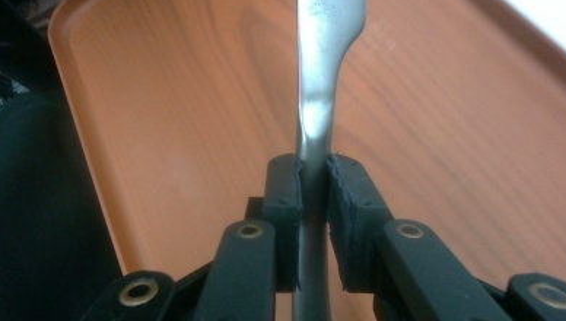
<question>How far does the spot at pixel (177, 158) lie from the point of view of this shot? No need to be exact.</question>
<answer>21 cm</answer>
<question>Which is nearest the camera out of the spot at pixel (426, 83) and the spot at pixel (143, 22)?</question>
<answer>The spot at pixel (426, 83)</answer>
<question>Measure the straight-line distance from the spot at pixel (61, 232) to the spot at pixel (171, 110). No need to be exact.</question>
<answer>11 cm</answer>
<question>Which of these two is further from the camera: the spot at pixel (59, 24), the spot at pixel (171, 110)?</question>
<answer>The spot at pixel (59, 24)</answer>
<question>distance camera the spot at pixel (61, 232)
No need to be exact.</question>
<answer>22 cm</answer>
